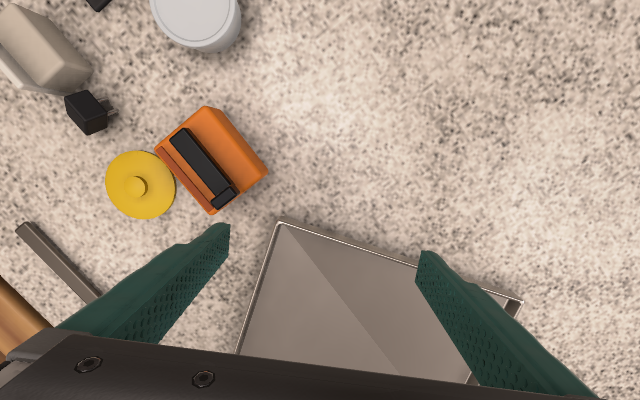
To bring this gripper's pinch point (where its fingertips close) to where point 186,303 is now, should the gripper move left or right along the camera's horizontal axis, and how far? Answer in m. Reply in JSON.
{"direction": "left", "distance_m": 0.065}

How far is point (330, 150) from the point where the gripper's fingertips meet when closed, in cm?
21.9

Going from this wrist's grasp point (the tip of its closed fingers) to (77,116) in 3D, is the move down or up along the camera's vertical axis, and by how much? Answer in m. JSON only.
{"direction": "up", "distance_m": 0.134}

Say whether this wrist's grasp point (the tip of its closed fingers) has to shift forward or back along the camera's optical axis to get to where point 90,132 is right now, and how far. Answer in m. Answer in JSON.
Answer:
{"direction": "forward", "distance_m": 0.170}

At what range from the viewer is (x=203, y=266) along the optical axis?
0.16m

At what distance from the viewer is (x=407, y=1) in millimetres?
363

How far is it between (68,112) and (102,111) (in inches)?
1.70

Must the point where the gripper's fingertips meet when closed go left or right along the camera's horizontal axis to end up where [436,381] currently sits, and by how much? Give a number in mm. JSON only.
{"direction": "right", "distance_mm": 25}

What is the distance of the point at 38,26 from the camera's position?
0.34 metres

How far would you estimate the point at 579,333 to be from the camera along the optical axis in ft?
1.47

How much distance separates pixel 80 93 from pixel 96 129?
0.04 metres

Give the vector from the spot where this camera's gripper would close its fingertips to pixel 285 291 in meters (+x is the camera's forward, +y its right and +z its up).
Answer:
(0.232, -0.053, -0.097)

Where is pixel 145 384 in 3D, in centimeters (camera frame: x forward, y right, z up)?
(6.0, -3.5, -3.7)

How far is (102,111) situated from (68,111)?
1.62 inches

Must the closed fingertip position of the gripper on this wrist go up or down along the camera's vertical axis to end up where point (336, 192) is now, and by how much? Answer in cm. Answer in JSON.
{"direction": "up", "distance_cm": 4.7}

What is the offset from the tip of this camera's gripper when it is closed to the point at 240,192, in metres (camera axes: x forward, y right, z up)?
(0.153, -0.097, 0.045)

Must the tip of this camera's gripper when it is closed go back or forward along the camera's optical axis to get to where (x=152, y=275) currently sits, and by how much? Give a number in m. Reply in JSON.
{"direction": "back", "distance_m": 0.084}

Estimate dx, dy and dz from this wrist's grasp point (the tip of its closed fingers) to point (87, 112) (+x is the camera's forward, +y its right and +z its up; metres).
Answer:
(0.147, -0.275, 0.139)

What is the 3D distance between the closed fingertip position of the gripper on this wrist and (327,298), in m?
0.26

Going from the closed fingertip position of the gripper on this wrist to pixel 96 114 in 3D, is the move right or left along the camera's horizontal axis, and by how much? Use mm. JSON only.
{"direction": "left", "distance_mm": 268}
